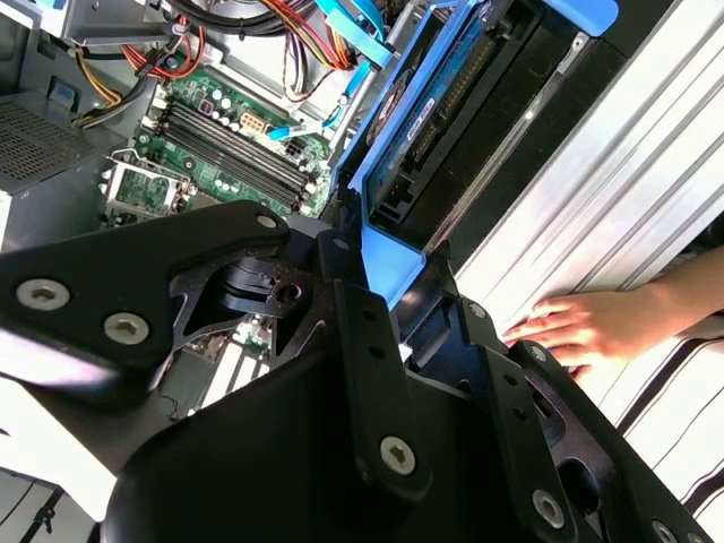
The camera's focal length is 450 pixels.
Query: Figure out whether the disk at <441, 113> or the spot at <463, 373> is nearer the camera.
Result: spot at <463, 373>
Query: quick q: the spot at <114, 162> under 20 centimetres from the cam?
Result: no
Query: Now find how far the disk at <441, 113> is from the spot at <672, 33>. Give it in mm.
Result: 347
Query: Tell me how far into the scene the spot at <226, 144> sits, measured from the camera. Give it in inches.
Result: 15
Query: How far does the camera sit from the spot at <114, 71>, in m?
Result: 0.38
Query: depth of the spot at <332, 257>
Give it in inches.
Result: 4
